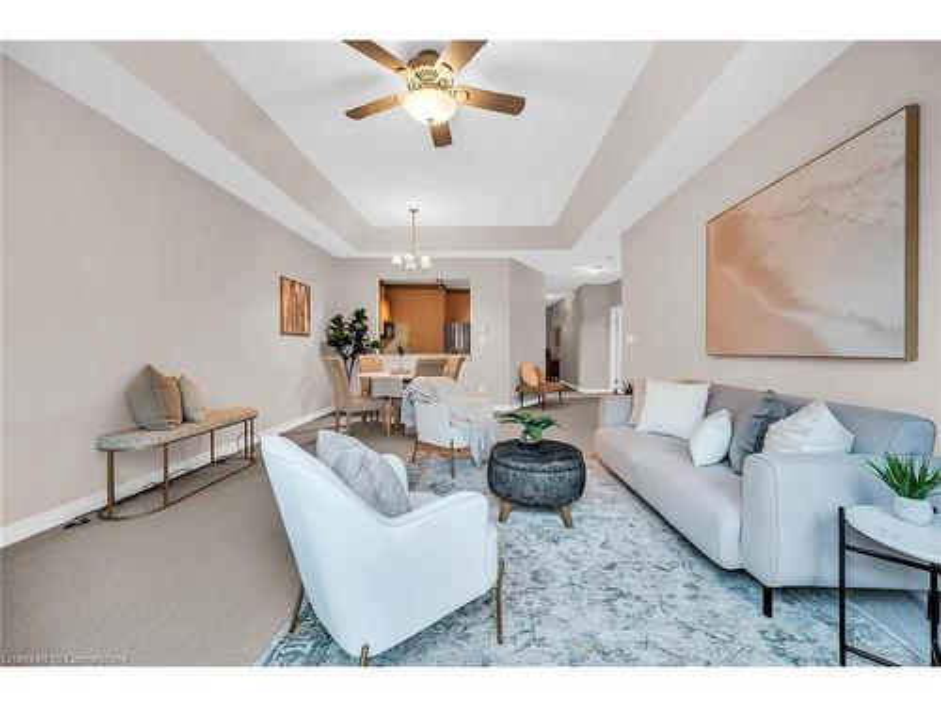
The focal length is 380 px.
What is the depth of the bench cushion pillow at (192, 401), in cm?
300.2
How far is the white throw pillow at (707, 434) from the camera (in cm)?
227.3
